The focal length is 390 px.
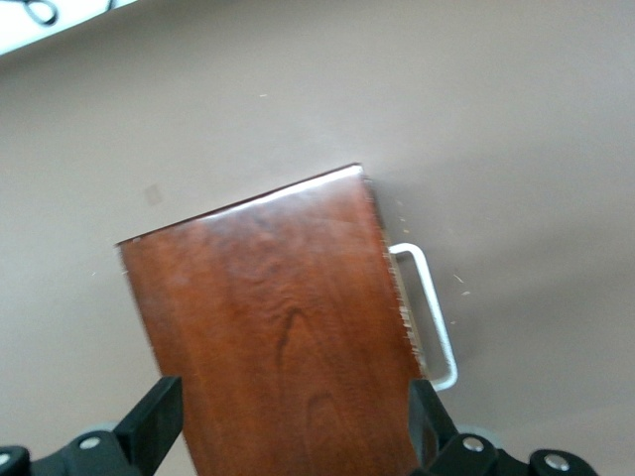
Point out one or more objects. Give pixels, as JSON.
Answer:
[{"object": "handle", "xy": [436, 316]}]

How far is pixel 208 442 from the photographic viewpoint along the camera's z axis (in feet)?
1.29

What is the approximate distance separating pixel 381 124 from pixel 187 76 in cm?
29.7

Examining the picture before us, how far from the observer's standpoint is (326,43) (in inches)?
21.37

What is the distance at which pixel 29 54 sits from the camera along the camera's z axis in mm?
594

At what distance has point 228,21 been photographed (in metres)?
0.56

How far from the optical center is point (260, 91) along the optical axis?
1.836 ft

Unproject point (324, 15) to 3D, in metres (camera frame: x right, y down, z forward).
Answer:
(0.006, -0.321, 0.540)

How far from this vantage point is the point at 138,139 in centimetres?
58.7

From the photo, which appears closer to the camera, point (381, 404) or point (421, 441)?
point (421, 441)

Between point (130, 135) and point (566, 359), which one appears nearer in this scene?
point (566, 359)

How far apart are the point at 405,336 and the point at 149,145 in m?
0.47

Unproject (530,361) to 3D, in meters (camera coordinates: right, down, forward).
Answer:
(0.305, 0.173, 0.555)

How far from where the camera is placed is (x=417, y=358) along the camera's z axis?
36.3 centimetres

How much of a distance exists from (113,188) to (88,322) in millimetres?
226

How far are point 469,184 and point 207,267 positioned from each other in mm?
375

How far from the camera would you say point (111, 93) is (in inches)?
23.03

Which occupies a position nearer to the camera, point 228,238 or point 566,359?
point 228,238
